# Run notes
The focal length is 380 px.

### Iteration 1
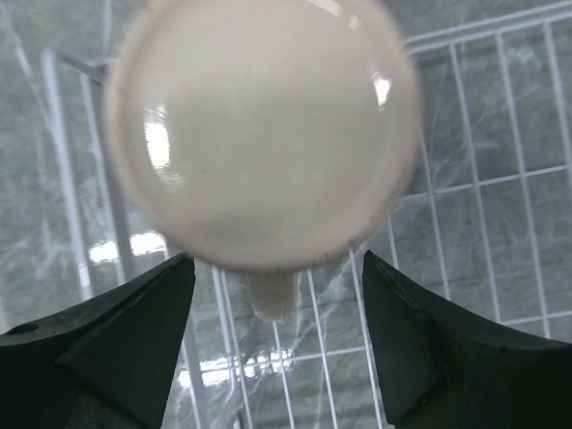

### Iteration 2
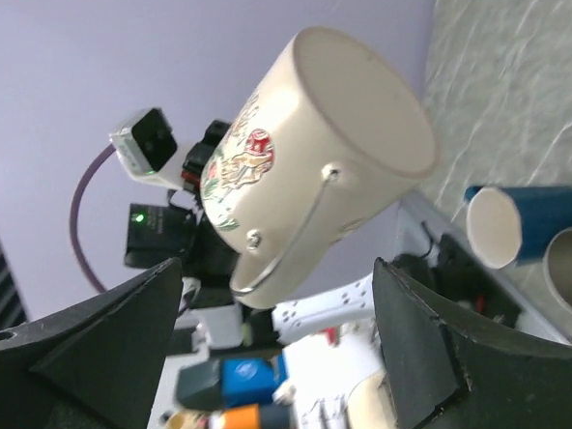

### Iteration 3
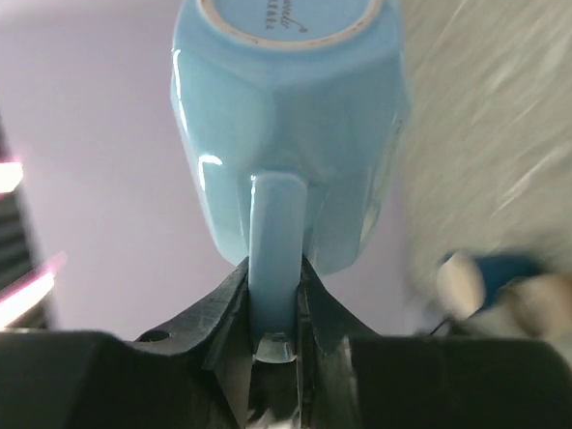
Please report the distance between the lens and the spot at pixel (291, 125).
109 mm.

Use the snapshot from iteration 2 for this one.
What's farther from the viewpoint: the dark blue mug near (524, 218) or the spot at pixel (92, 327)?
The dark blue mug near (524, 218).

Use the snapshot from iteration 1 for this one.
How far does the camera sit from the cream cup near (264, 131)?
87 mm.

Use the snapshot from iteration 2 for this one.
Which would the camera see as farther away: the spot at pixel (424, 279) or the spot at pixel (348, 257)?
The spot at pixel (348, 257).

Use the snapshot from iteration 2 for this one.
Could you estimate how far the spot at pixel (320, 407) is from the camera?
2288 mm.

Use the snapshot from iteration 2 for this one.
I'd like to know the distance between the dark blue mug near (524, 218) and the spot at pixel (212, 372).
2768 mm.

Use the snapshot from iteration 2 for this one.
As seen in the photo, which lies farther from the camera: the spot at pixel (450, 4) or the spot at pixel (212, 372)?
The spot at pixel (212, 372).

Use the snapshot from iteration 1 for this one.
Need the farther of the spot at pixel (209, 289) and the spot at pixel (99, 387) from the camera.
The spot at pixel (209, 289).

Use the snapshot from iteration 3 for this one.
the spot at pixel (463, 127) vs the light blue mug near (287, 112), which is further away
The spot at pixel (463, 127).

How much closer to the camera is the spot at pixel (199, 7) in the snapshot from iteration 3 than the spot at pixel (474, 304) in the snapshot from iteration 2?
474 mm.

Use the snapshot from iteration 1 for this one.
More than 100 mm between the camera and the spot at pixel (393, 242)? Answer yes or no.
Yes.

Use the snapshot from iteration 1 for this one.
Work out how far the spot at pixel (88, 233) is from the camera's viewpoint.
292 mm.

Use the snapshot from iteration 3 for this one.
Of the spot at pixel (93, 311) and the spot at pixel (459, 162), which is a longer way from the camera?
The spot at pixel (93, 311).

